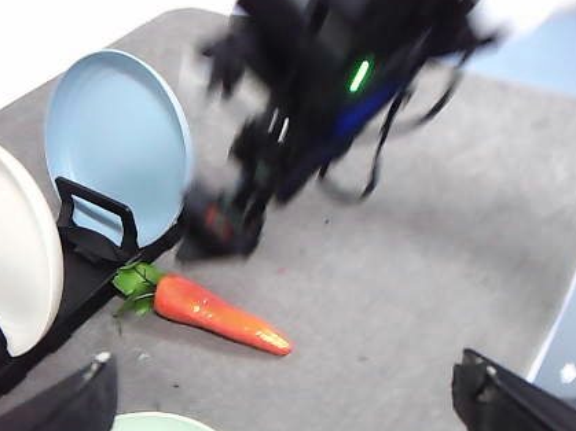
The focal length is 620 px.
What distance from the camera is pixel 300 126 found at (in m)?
0.432

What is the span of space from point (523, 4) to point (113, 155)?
0.421m

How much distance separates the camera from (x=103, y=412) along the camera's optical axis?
4.65 inches

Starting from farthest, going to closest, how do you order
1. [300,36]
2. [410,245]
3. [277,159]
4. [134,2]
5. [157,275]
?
1. [134,2]
2. [410,245]
3. [157,275]
4. [277,159]
5. [300,36]

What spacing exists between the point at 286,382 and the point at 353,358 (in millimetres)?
64

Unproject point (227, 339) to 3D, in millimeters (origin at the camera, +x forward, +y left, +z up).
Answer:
(574, 56, -116)

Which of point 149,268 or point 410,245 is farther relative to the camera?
point 410,245

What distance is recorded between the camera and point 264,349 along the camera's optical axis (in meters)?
0.558

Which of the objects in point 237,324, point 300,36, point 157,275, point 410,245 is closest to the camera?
point 300,36

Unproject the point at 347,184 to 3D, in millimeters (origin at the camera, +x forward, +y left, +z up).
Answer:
(735, -69, 36)

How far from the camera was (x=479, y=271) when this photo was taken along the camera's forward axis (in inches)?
24.43

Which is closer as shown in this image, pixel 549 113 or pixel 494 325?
pixel 494 325

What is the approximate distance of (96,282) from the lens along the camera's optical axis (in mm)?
619

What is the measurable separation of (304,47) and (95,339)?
347 millimetres

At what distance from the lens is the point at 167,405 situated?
524 mm

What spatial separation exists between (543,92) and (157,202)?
1.802 ft

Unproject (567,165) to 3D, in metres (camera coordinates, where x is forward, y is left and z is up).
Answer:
(0.737, -0.326, 0.058)

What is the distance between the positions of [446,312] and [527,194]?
204mm

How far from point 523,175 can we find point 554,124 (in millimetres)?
119

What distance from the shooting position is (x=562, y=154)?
2.469 feet

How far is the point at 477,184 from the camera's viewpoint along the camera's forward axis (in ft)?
2.361

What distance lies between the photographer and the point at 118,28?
103.4 centimetres

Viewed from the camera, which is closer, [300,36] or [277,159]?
[300,36]
